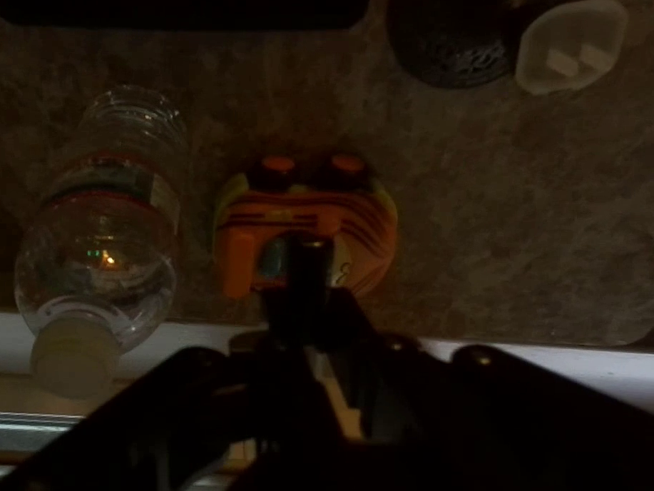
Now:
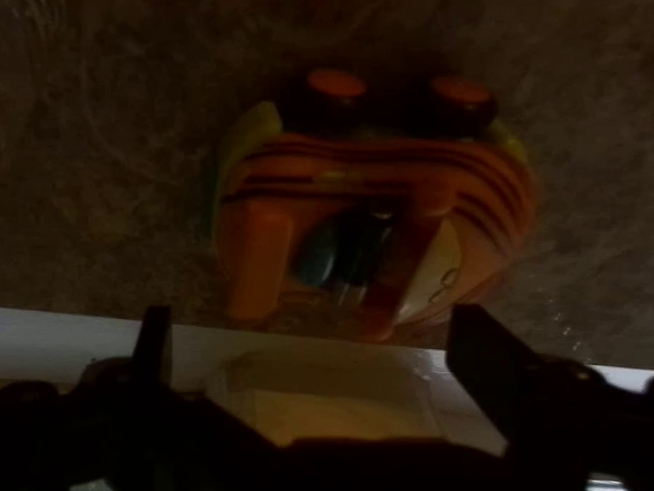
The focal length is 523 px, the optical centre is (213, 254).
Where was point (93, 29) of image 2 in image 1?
[197, 145]
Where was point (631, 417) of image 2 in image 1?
on the gripper
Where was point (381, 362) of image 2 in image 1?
hidden
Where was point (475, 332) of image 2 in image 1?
on the gripper
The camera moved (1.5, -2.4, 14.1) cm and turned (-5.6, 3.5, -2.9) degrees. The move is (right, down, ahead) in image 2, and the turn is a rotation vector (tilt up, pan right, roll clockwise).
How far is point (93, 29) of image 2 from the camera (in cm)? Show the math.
Same point in image 1: (197, 145)
Lens distortion: small
Corrected for the turn = (197, 145) rotated by (5.6, -3.5, 2.9) degrees = (171, 88)
Shift in x = 171 - 93 = 78 px
Pixels from centre = 171 - 213 = -42 px
Depth = (focal length * move right - pixels from centre * move ahead) / shift = (523 * 1.5 - (-42) * 14.1) / 78 = (784.5 - (-592.2)) / 78 = 1376.7 / 78 = 17.7 cm
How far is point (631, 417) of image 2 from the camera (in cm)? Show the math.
Same point in image 1: it moves with the camera, so can't triangulate
Depth: about 11.0 cm
